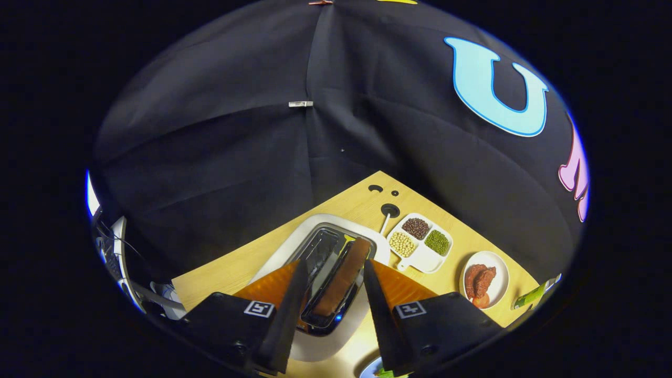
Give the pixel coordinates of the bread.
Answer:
(341, 279)

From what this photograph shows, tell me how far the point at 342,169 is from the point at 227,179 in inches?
20.49

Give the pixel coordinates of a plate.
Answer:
[499,281]

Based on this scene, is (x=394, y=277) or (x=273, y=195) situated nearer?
(x=394, y=277)

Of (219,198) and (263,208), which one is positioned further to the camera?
(263,208)

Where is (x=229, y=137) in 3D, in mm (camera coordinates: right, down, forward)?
(-398, -237, 486)

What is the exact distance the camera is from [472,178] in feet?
1.28

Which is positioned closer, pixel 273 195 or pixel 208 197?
pixel 208 197

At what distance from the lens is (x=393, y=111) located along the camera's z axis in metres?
0.48

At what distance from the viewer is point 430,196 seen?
1.792ft

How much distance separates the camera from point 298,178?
0.83 meters

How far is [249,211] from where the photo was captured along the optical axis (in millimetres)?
707

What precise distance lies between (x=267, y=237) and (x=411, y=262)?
0.32 m

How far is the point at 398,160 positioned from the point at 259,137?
53.2 centimetres

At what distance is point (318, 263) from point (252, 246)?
0.23m

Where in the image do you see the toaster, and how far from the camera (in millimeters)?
(294, 251), 173 millimeters

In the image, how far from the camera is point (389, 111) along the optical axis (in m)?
0.49

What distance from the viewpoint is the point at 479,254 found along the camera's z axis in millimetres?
303

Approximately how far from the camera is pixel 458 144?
379mm

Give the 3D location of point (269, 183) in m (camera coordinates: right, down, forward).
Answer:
(-0.320, -0.064, 0.720)
